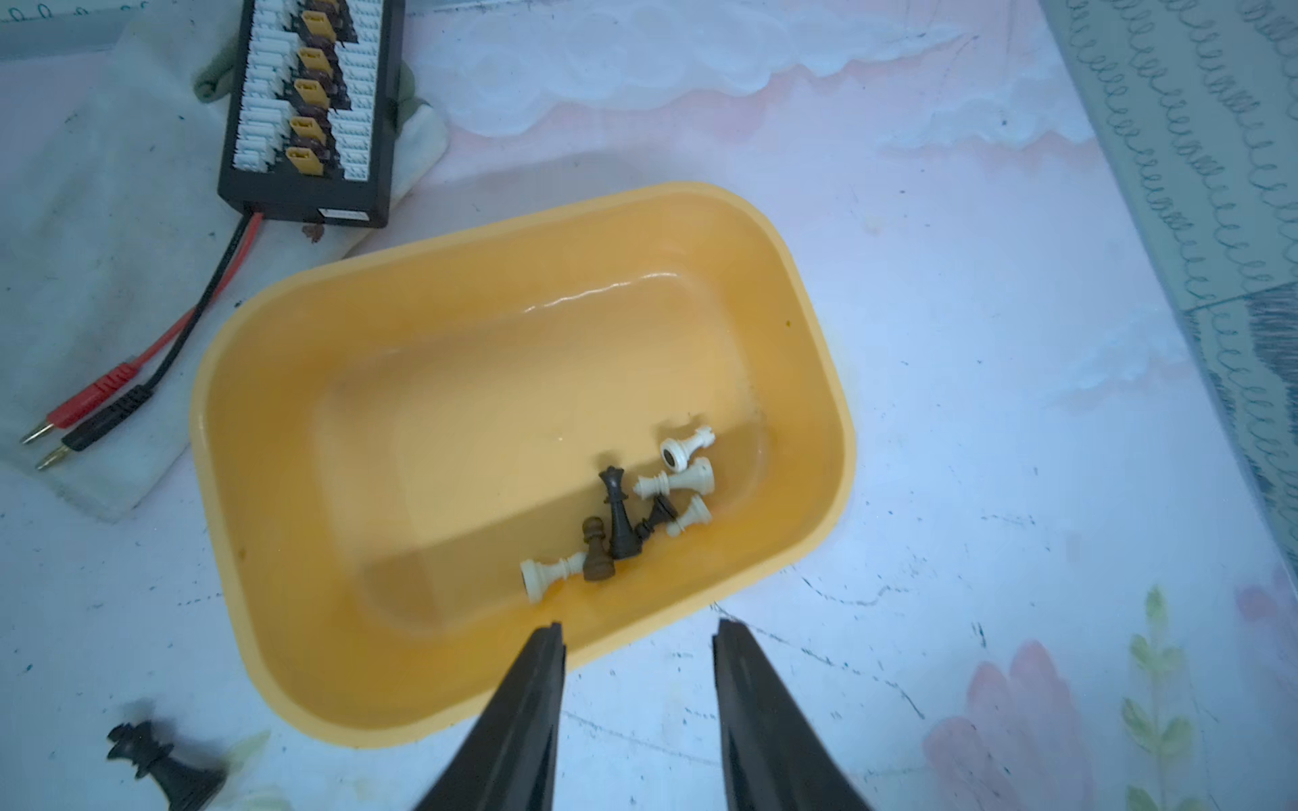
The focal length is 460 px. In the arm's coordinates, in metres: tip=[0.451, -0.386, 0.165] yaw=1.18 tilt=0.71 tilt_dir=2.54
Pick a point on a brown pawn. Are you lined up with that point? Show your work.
Brown pawn: at (597, 570)
Where the gripper would land if lowered vertically: (594, 569)
Offset right in the picture ≈ 0.001 m
Offset up in the picture ≈ 0.000 m
Picture right, in the arm's axes = (cos(yaw), sin(yaw)) = (cos(1.18), sin(1.18)) = (0.381, 0.925)
Picture up, in the arm's axes = (-sin(yaw), cos(yaw)) = (-0.925, 0.381)
Move = offset right × picture right + offset up × picture up = 0.001 × (0.381, 0.925) + 0.000 × (-0.925, 0.381) = (0.000, 0.001) m
Goal = tip + move = (0.451, -0.386) + (0.000, 0.001) = (0.451, -0.385) m
Distance to move = √(0.000² + 0.001²) = 0.001 m
Lined up (within 0.02 m)? 0.001 < 0.02, so yes
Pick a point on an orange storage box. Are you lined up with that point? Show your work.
Orange storage box: at (426, 390)
Where the gripper would land if lowered vertically: (594, 569)
Offset right in the picture ≈ -0.086 m
Offset up in the picture ≈ 0.082 m
Picture right, in the arm's axes = (cos(yaw), sin(yaw)) = (cos(1.18), sin(1.18)) = (0.381, 0.925)
Picture up, in the arm's axes = (-sin(yaw), cos(yaw)) = (-0.925, 0.381)
Move = offset right × picture right + offset up × picture up = -0.086 × (0.381, 0.925) + 0.082 × (-0.925, 0.381) = (-0.109, -0.048) m
Goal = tip + move = (0.451, -0.386) + (-0.109, -0.048) = (0.342, -0.434) m
Distance to move = √((-0.109)² + (-0.048)²) = 0.119 m
Lined up (within 0.02 m)? 0.119 ≥ 0.02, so no
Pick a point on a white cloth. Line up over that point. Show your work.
White cloth: at (115, 215)
Where the gripper would land if lowered vertically: (594, 569)
Offset right in the picture ≈ -0.221 m
Offset up in the picture ≈ 0.150 m
Picture right, in the arm's axes = (cos(yaw), sin(yaw)) = (cos(1.18), sin(1.18)) = (0.381, 0.925)
Picture up, in the arm's axes = (-sin(yaw), cos(yaw)) = (-0.925, 0.381)
Move = offset right × picture right + offset up × picture up = -0.221 × (0.381, 0.925) + 0.150 × (-0.925, 0.381) = (-0.223, -0.147) m
Goal = tip + move = (0.451, -0.386) + (-0.223, -0.147) = (0.228, -0.533) m
Distance to move = √((-0.223)² + (-0.147)²) = 0.267 m
Already lined up (within 0.02 m)? 0.267 ≥ 0.02, so no
